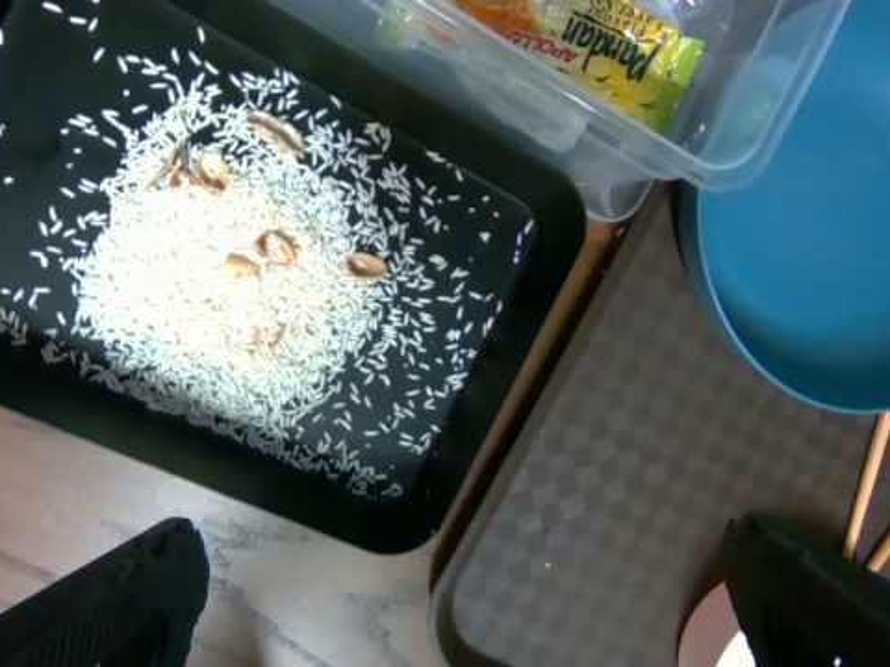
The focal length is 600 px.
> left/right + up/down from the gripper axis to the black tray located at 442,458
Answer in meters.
Left by 0.009m, then down by 0.116m.
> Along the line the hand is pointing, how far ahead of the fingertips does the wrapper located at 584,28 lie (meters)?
0.223m.
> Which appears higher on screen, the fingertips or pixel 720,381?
Pixel 720,381.
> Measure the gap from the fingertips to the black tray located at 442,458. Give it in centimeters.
20.8cm.
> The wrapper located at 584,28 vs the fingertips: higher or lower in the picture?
Higher.
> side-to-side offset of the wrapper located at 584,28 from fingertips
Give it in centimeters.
Right by 5.5cm.
